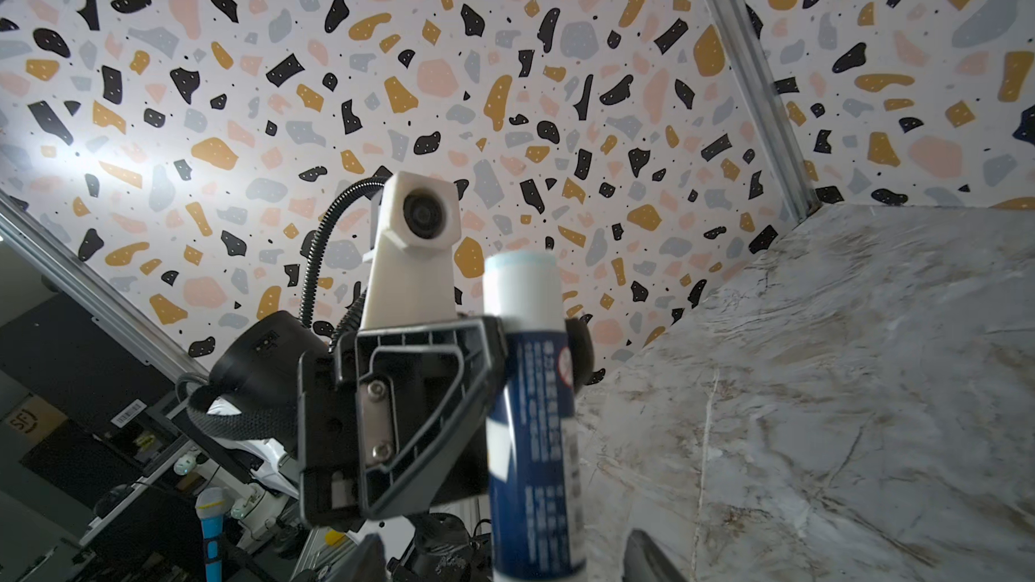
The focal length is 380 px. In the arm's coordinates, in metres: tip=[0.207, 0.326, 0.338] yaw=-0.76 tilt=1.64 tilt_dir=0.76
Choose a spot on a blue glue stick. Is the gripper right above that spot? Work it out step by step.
Blue glue stick: at (532, 454)
Spot straight below the gripper: (504, 554)
Gap right in the image ≈ 0.018 m
Gap up in the image ≈ 0.009 m
Image right, in the arm's axes = (cos(yaw), sin(yaw)) = (cos(-0.76), sin(-0.76)) = (0.725, -0.689)
Image up, in the arm's axes = (-sin(yaw), cos(yaw)) = (0.689, 0.725)
Move = gap right × image right + gap up × image up = 0.018 × (0.725, -0.689) + 0.009 × (0.689, 0.725) = (0.019, -0.006) m
Target = tip + move = (0.207, 0.326) + (0.019, -0.006) = (0.226, 0.320) m
Length of the move = √(0.019² + (-0.006)²) = 0.01992 m
Lined up (within 0.02 m)? 0.01992 < 0.02, so yes
